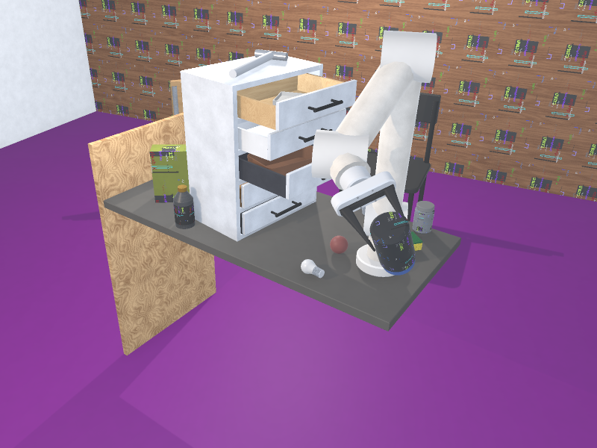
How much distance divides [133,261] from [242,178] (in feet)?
2.575

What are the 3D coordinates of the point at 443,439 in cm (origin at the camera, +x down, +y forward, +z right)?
(79.3, 196.8, 53.4)

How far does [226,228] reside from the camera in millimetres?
1733

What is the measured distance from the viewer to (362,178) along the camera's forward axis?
111.4cm

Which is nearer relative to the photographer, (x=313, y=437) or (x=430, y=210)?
(x=430, y=210)

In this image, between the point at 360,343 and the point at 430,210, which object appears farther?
the point at 360,343

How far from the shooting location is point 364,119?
1174mm

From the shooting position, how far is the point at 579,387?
2.215m

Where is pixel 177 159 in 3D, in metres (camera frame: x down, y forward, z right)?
(-0.225, 1.863, -0.423)

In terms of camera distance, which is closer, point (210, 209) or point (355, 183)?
point (355, 183)

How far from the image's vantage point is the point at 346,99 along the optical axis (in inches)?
64.54

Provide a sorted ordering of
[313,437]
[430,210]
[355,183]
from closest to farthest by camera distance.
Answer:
[355,183]
[430,210]
[313,437]

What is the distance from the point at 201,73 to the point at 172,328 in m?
1.303

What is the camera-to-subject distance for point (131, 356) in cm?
229.1

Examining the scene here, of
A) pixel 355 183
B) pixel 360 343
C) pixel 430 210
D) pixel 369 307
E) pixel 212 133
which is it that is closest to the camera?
pixel 355 183

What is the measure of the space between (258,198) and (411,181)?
53.40 inches

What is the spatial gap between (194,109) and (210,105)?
0.272ft

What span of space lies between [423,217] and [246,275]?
4.320ft

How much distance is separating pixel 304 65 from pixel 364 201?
30.45 inches

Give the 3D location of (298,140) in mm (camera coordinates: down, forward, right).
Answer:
(-248, 1578, -1)

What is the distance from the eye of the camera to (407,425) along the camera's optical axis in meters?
2.016

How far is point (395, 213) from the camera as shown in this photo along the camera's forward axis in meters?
0.997

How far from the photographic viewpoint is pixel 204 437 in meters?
1.942
